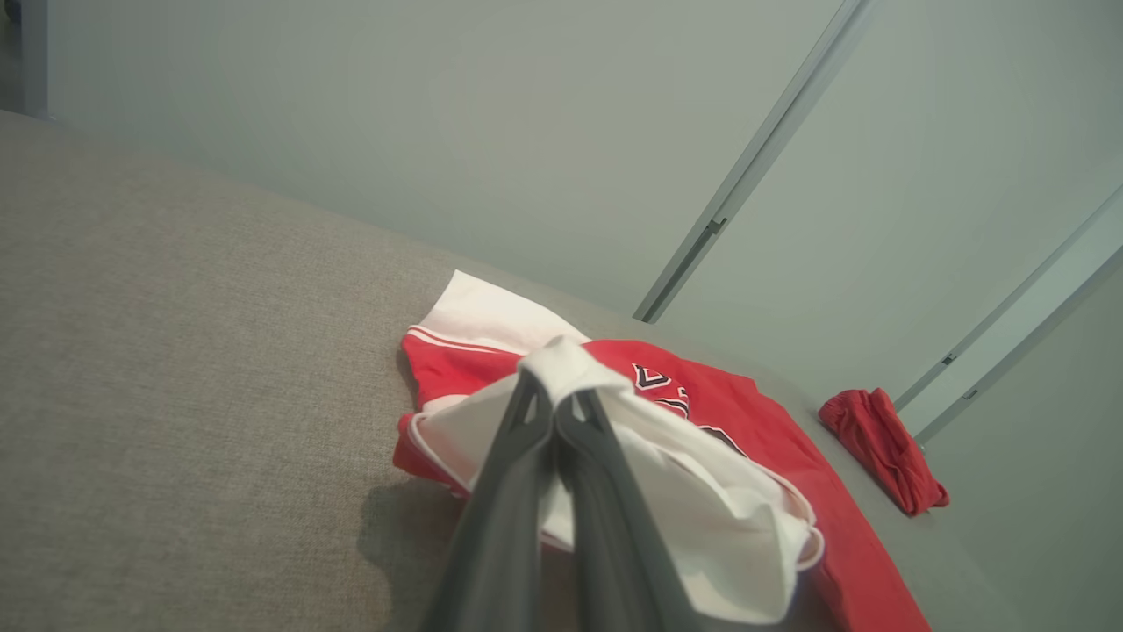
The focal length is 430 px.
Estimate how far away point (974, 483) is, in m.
1.068
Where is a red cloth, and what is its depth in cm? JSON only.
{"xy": [886, 448], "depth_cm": 47.6}
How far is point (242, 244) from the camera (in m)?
0.268
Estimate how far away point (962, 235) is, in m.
0.951
